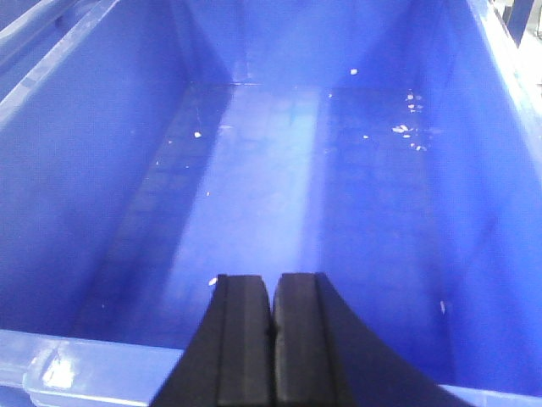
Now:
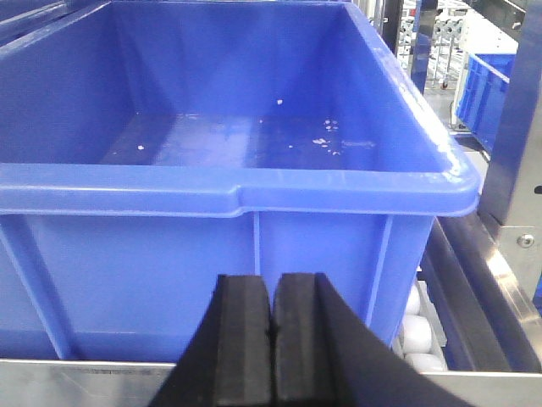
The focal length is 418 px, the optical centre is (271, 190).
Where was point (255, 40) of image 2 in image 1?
[330, 0]
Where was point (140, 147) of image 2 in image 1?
[196, 135]
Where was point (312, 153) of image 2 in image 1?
[392, 147]
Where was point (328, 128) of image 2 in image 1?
[410, 107]
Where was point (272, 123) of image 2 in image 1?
[343, 98]
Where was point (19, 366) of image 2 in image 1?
out of view
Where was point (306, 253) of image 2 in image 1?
out of view
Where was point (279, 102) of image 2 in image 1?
[353, 72]
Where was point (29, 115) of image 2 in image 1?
[77, 140]
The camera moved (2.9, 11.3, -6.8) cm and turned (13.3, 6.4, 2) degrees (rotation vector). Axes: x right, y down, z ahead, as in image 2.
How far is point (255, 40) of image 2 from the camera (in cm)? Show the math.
Same point in image 1: (330, 0)
Lens distortion: small
Corrected for the turn = (330, 0) rotated by (-13.3, -6.4, -2) degrees = (276, 108)
Parallax in y = 108 − 40 = 68 px
Pixels from centre = 108 − 190 = -82 px
Depth = (focal length × move down − pixels from centre × move ahead) / parallax = (418 × 11.3 − (-82) × (-6.8)) / 68 = (4723.4 − 557.6) / 68 = 4165.8 / 68 = 61.3 cm
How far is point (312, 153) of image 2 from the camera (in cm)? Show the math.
Same point in image 1: (392, 147)
Lens distortion: small
Corrected for the turn = (392, 147) rotated by (-13.3, -6.4, -2) degrees = (343, 241)
Parallax in y = 241 − 153 = 88 px
Pixels from centre = 241 − 190 = 51 px
Depth = (focal length × move down − pixels from centre × move ahead) / parallax = (418 × 11.3 − 51 × (-6.8)) / 88 = (4723.4 − (-346.8)) / 88 = 5070.2 / 88 = 57.6 cm
